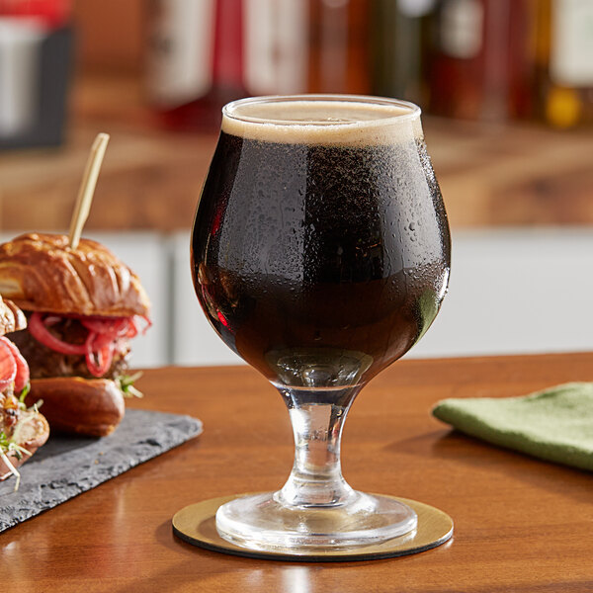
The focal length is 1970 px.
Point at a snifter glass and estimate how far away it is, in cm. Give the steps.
Pixel: (318, 289)
Opposite edges: (314, 550), (326, 95)
Span in pixels = √((326 - 314)² + (550 - 95)²) = 455 px
Real span ≈ 16.0 cm
Distance from the camera = focal length × real span / span in pixels = 1970 × 16.0 / 455 = 69.3 cm
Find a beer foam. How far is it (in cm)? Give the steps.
Pixel: (323, 121)
Opposite edges: (222, 119), (418, 121)
Span in pixels = √((418 - 222)² + (121 - 119)²) = 196 px
Real span ≈ 7.0 cm
Distance from the camera = focal length × real span / span in pixels = 1970 × 7.0 / 196 = 70.4 cm
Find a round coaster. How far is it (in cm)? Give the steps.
Pixel: (406, 544)
Opposite edges: (173, 532), (450, 538)
Span in pixels = √((450 - 173)² + (538 - 532)²) = 277 px
Real span ≈ 9.9 cm
Distance from the camera = focal length × real span / span in pixels = 1970 × 9.9 / 277 = 70.4 cm
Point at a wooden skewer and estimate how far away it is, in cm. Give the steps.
Pixel: (87, 189)
Opposite edges: (72, 248), (103, 133)
Span in pixels = √((103 - 72)² + (248 - 133)²) = 119 px
Real span ≈ 4.9 cm
Distance from the camera = focal length × real span / span in pixels = 1970 × 4.9 / 119 = 81.1 cm
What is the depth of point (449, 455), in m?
0.818
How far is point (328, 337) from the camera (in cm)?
69.2
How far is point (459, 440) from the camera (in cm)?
84.1
